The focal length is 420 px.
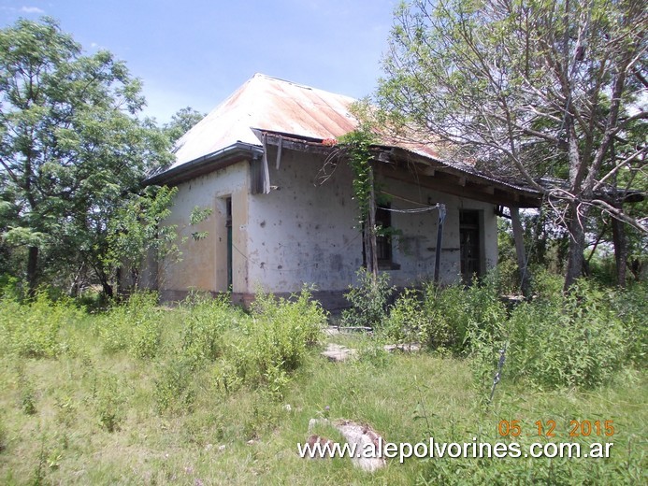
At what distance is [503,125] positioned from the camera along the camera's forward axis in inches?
288

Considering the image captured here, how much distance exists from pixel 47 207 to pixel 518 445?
9777 mm

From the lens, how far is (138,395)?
4434 millimetres

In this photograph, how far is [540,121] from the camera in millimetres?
9320

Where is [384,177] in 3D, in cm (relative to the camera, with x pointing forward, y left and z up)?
(893, -131, 142)

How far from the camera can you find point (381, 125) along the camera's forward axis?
7.82 metres

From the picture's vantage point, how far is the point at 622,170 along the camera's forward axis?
11.8m

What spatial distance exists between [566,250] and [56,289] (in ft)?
53.1

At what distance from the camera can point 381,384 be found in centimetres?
418

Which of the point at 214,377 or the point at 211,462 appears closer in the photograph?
the point at 211,462

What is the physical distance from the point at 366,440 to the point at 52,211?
8.80 meters

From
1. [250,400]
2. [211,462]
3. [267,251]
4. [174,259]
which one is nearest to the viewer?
[211,462]

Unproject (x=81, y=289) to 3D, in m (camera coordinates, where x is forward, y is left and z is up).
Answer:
(13.34, 7.77, -1.48)

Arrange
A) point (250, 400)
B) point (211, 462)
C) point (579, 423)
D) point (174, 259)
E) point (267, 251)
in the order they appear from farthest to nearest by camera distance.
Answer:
point (174, 259) > point (267, 251) > point (250, 400) > point (211, 462) > point (579, 423)

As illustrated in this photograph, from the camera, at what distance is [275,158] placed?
861cm

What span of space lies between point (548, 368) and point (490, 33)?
15.7 feet

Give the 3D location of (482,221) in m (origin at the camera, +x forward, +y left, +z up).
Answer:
(12.95, -4.92, 0.68)

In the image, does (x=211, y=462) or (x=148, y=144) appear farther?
(x=148, y=144)

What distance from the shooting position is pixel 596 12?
5.26 metres

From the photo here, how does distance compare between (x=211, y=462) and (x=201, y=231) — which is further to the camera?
(x=201, y=231)

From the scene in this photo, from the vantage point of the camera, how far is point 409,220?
10906mm

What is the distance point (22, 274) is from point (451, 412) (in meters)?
12.3

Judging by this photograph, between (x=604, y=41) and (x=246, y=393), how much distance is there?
22.8 feet
